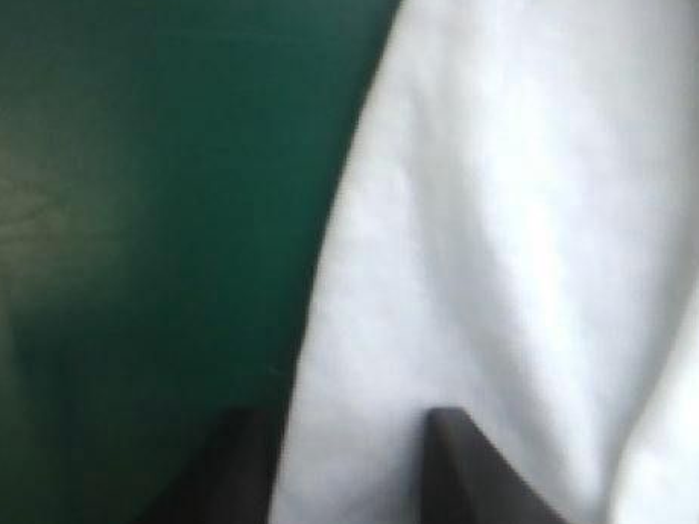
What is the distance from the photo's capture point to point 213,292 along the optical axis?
111 mm

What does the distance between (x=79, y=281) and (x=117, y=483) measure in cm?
3.4

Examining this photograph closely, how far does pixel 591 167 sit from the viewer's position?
10.8cm

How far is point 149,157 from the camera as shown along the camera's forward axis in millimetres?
105

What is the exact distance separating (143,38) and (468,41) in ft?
0.142

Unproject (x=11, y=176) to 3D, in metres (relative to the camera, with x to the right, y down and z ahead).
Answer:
(-0.047, -0.012, 0.105)

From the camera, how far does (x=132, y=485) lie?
12.0cm

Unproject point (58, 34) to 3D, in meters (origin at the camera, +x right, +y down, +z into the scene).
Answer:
(-0.038, -0.030, 0.100)

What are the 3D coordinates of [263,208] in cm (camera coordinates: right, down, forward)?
(-1.2, -0.8, 10.7)

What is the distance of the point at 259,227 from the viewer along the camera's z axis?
10.8 centimetres

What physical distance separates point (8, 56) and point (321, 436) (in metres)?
0.069

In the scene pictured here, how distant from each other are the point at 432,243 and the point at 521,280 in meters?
0.014

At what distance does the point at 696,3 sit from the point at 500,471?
67mm

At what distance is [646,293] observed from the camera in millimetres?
114

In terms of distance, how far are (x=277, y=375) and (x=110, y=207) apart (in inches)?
1.39

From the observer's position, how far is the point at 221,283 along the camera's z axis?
11.1 centimetres

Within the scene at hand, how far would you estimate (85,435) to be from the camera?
0.385 feet

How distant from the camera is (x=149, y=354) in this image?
0.373 ft
